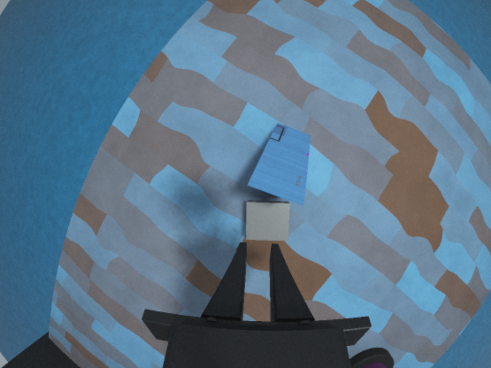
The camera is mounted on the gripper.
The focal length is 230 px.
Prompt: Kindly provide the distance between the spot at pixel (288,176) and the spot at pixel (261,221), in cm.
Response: 7.9 cm

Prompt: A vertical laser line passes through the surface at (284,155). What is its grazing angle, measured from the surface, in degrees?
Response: 34°

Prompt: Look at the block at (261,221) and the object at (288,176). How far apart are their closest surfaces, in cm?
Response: 0.7 cm

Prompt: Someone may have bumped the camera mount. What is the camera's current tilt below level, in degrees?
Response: 85°

